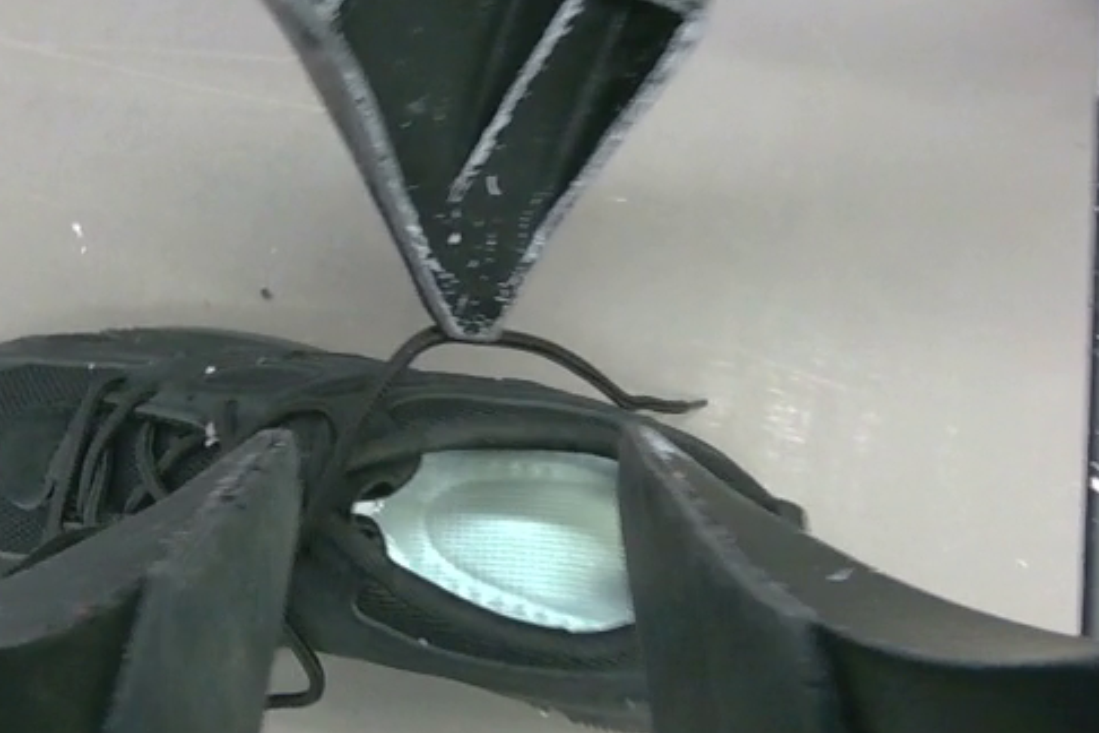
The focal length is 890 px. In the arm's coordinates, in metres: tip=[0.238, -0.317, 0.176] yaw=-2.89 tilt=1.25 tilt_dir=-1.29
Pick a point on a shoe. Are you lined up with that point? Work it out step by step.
Shoe: at (460, 559)
Where the gripper would land if lowered vertically: (491, 534)
Error right in the picture: about -0.007 m
Error up in the picture: about -0.007 m
Picture right, in the arm's axes = (cos(yaw), sin(yaw)) = (cos(-2.89), sin(-2.89)) = (-0.969, -0.249)
Picture up, in the arm's axes = (-sin(yaw), cos(yaw)) = (0.249, -0.969)
Move = error right * picture right + error up * picture up = -0.007 * (-0.969, -0.249) + (-0.007) * (0.249, -0.969) = (0.005, 0.009) m
Goal = tip + move = (0.238, -0.317) + (0.005, 0.009) = (0.243, -0.308) m
Distance to move = sqrt(0.005^2 + 0.009^2) = 0.010 m
Lined up (within 0.02 m)? 0.010 < 0.02, so yes
